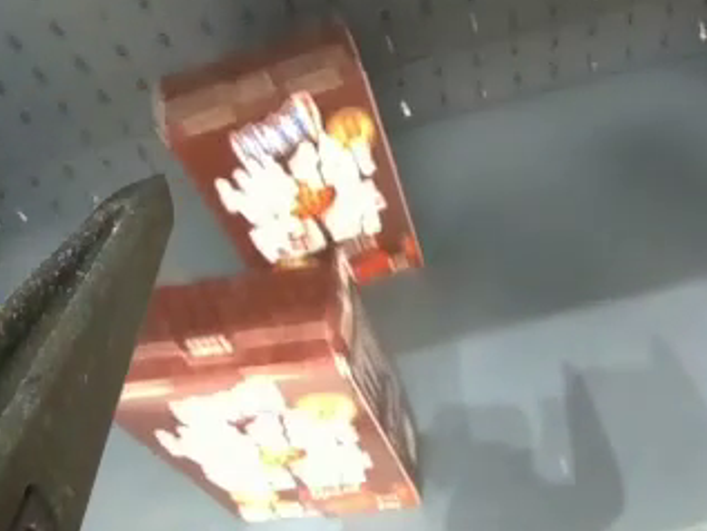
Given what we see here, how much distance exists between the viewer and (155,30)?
419mm

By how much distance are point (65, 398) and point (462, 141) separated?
42.0 cm

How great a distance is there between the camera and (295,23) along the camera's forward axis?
1.408 feet

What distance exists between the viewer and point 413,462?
1.138ft

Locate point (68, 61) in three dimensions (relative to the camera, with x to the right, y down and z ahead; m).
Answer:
(-0.162, -0.117, 0.426)

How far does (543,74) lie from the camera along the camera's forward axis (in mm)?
479

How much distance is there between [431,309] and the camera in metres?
0.416

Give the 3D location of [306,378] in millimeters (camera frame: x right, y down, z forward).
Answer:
(-15, 37, 242)

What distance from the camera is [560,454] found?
0.353m

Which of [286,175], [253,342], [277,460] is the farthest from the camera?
[286,175]

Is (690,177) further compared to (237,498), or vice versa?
(690,177)

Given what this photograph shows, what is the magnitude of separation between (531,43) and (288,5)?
156 mm

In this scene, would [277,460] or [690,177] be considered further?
[690,177]

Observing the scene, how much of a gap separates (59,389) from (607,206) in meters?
0.391

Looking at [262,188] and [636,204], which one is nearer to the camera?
[262,188]

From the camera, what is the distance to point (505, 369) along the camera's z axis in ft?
1.263

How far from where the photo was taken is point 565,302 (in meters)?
0.398

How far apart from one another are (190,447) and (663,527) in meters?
0.211

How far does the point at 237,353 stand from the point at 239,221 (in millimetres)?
138

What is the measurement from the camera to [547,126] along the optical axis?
47.2 centimetres

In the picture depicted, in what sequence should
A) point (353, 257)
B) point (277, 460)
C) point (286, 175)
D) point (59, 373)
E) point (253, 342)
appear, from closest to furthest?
1. point (59, 373)
2. point (253, 342)
3. point (277, 460)
4. point (286, 175)
5. point (353, 257)

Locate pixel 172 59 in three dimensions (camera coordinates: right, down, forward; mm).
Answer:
(-105, -122, 437)

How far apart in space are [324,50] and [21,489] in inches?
10.77
